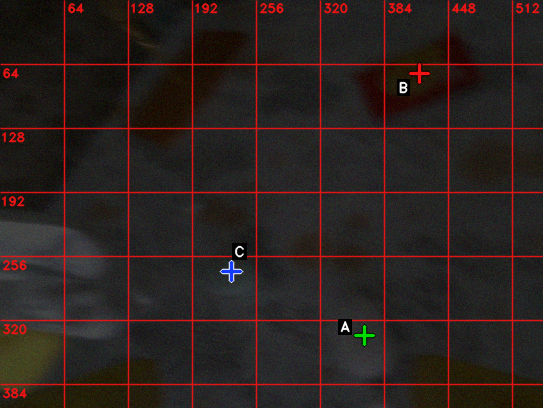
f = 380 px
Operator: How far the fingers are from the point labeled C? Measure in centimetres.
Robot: 26.5
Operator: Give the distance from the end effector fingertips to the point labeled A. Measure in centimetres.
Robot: 19.1
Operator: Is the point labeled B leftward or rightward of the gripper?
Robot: right
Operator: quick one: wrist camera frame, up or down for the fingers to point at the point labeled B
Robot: up
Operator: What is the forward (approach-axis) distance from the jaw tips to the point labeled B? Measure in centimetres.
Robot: 32.9
